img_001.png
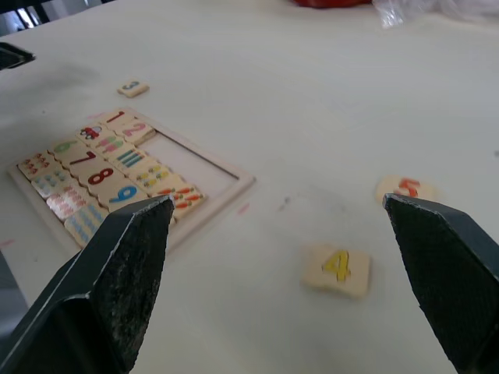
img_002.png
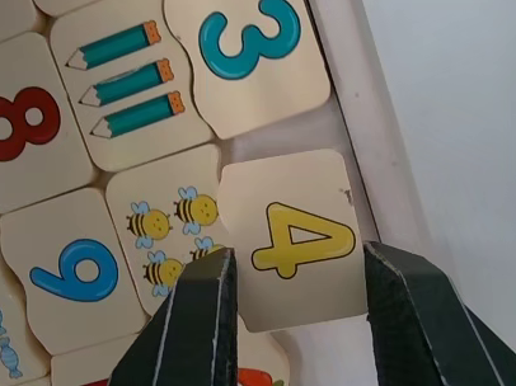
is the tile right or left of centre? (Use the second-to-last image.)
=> right
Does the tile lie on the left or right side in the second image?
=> left
